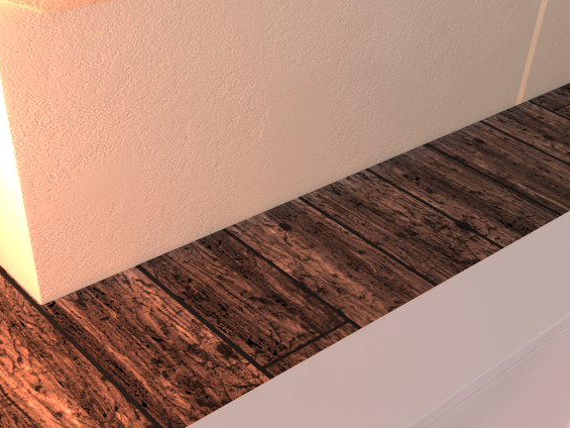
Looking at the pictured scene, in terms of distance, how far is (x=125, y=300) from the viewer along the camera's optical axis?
1.70 m

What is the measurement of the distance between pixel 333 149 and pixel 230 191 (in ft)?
0.94

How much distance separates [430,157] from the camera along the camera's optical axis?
7.16 feet

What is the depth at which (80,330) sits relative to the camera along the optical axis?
5.33 feet

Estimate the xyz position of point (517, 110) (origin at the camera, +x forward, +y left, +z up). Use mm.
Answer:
(2418, -635, 283)

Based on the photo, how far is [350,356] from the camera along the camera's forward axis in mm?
615

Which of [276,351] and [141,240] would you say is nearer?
[276,351]

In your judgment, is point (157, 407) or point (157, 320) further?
point (157, 320)

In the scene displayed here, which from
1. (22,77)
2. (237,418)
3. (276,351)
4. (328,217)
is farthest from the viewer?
(328,217)

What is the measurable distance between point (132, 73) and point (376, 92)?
0.66m

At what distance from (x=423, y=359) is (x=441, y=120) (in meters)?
1.68

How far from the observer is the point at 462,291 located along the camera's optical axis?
2.23 ft

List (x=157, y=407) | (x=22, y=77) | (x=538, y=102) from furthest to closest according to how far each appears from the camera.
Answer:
1. (x=538, y=102)
2. (x=157, y=407)
3. (x=22, y=77)

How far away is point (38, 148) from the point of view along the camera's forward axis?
58.3 inches

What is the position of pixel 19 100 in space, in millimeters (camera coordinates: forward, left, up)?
(1410, 409, 175)

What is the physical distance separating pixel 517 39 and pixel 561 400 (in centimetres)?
167

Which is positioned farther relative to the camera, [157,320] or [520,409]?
[157,320]

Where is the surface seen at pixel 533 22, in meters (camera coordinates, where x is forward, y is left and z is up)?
(2.28, -0.64, 0.49)

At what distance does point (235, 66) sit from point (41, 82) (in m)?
0.39

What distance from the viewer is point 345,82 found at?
1.91 metres

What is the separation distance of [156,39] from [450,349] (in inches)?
40.6

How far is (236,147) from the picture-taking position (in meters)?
1.79

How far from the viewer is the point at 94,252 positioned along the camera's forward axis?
1691 millimetres
